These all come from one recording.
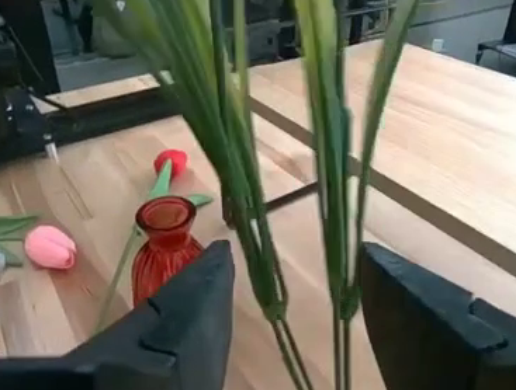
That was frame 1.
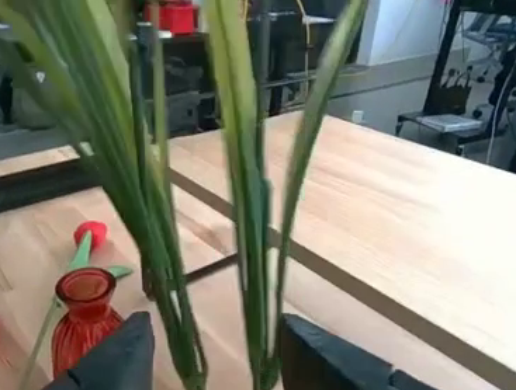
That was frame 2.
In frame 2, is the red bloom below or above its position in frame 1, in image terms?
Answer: Below.
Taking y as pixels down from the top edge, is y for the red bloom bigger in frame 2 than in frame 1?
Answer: Yes.
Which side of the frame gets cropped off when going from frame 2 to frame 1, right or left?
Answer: Right.
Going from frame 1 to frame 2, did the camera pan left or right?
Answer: Right.
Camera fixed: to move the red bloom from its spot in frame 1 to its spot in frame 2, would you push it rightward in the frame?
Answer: No.
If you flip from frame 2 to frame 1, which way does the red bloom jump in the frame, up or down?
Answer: Up.
